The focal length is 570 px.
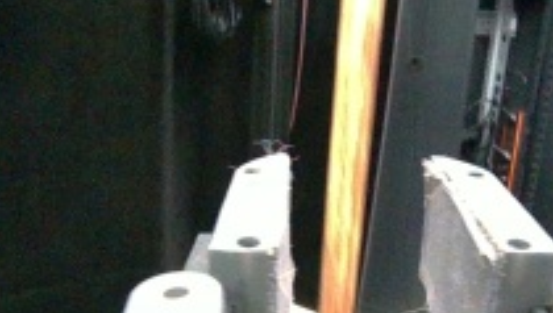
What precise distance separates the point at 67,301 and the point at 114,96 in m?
0.455

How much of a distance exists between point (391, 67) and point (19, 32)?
0.785 m

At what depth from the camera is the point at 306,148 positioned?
4.960 feet

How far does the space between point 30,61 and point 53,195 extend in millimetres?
270

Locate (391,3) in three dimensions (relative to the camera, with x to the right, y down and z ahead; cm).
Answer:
(26.4, -34.8, 131.5)

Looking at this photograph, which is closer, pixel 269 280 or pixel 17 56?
pixel 269 280

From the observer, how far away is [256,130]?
1.518 metres

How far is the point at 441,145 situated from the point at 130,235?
0.823 metres

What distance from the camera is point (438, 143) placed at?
1514 millimetres

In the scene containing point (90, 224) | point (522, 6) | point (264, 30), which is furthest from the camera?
point (522, 6)

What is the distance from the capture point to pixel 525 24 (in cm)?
182.4

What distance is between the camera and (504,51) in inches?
73.54

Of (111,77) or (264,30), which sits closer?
(111,77)

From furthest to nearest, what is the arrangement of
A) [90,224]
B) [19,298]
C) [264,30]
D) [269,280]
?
[264,30] → [90,224] → [19,298] → [269,280]

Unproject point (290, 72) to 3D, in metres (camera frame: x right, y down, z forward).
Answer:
(0.040, -0.212, 1.467)

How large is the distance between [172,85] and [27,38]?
332mm

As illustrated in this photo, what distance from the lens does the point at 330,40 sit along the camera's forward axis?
1416mm

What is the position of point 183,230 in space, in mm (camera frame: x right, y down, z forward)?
(-230, 185, 1436)

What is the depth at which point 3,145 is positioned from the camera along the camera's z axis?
43.12 inches

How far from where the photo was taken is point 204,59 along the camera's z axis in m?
1.377

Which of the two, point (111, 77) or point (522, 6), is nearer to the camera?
point (111, 77)

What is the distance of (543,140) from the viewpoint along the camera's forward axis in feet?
6.013

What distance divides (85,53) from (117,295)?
0.554m
